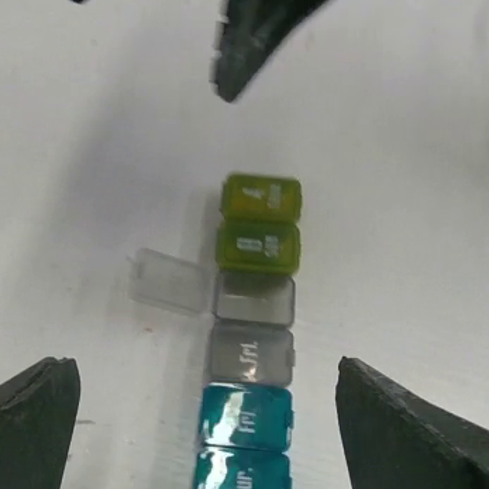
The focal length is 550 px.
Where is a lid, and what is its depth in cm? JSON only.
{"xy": [248, 298], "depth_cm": 26.9}
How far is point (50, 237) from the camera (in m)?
0.303
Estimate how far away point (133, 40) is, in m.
0.370
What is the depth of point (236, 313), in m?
0.265
